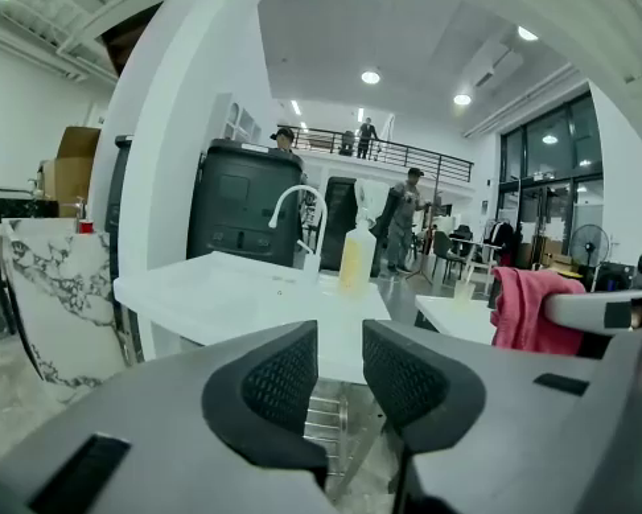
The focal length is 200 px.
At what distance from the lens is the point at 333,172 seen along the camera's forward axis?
5734mm

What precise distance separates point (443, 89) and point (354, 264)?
7137 mm

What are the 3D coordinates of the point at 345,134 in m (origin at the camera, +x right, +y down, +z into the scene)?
(0.738, -3.947, 5.661)

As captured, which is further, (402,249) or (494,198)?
(494,198)

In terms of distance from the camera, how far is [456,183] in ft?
19.058

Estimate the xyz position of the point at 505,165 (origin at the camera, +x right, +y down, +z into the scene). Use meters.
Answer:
(6.389, -2.978, 4.819)

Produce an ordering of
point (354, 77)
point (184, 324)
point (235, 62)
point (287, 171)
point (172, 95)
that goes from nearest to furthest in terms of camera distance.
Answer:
point (184, 324) → point (172, 95) → point (287, 171) → point (235, 62) → point (354, 77)

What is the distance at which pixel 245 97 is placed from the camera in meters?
2.188

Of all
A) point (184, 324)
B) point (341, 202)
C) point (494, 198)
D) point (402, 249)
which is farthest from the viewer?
point (494, 198)

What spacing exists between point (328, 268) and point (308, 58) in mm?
5916

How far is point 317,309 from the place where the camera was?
0.592m

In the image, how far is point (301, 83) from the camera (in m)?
4.653

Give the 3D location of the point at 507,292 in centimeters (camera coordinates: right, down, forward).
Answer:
(15.9, 3.7, 13.2)

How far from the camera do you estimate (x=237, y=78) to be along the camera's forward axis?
6.152 ft

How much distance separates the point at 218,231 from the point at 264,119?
3027 mm

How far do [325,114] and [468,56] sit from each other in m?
4.569

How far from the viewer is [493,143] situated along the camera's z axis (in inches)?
188.43

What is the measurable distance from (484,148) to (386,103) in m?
3.997

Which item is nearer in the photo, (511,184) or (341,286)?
(341,286)

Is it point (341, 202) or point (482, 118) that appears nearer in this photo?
point (341, 202)

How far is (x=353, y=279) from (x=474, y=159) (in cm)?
817.0

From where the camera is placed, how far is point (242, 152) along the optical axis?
0.884 m

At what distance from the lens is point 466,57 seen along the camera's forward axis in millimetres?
2817
